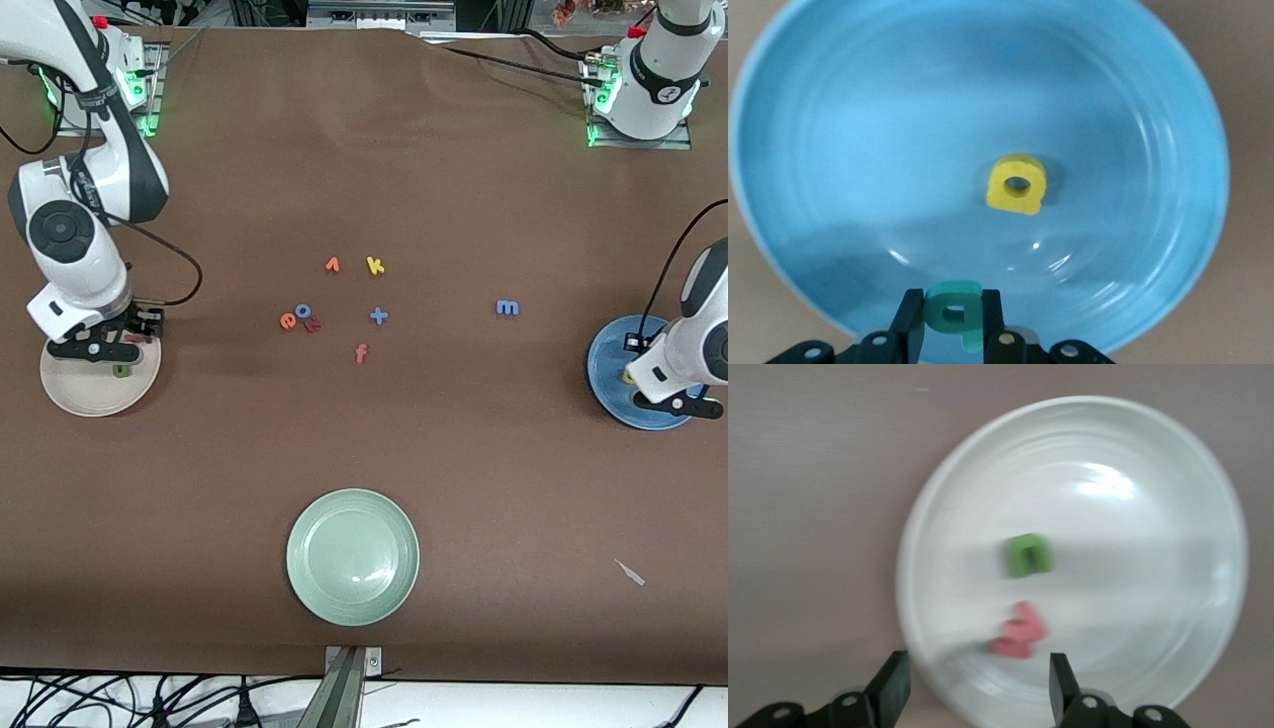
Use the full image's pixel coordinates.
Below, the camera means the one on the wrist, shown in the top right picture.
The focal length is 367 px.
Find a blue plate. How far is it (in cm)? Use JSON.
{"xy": [906, 130], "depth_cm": 15.6}
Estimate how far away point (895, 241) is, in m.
0.184
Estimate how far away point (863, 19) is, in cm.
13.0
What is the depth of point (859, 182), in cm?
17.0
